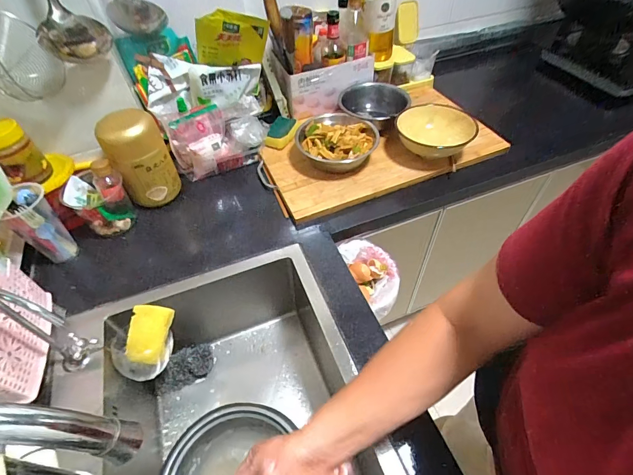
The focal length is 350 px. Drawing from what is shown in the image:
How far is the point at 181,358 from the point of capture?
2.314 ft

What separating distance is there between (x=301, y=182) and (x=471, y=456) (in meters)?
0.603

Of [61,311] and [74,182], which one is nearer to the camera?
[61,311]

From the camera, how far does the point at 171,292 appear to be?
633 mm

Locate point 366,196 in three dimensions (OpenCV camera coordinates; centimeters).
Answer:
(10.8, -8.9, 75.0)

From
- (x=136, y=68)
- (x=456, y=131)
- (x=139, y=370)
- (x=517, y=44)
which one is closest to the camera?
(x=139, y=370)

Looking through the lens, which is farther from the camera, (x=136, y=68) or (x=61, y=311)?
(x=136, y=68)

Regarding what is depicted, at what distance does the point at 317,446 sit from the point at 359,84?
2.745 ft

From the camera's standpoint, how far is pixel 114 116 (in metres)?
0.650

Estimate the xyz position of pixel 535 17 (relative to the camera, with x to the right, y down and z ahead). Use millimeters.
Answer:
(768, -771, 1230)

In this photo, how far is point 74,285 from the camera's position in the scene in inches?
28.44

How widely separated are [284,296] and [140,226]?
0.356 m

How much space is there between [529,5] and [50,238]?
5.180ft

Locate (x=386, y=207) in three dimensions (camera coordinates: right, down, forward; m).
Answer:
(0.151, -0.064, 0.750)

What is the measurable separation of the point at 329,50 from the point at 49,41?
58.2 cm

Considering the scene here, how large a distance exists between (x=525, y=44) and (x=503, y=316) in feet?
4.088

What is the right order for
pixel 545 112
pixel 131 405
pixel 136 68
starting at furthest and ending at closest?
pixel 545 112 → pixel 136 68 → pixel 131 405

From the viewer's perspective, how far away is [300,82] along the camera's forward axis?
33.65 inches

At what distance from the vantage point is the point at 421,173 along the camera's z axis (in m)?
0.780

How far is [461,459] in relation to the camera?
0.602 meters

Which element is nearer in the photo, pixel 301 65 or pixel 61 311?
pixel 61 311

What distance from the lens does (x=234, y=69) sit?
2.414 feet

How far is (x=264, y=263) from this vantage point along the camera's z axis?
675 millimetres
